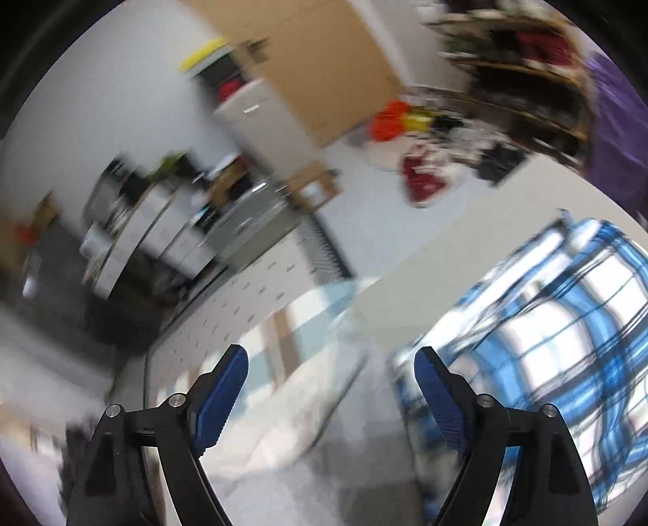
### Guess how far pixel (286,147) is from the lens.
3.9 ft

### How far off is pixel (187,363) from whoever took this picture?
4.0 ft

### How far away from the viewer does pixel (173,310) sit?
5.5 ft

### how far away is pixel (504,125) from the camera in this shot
2.4 ft

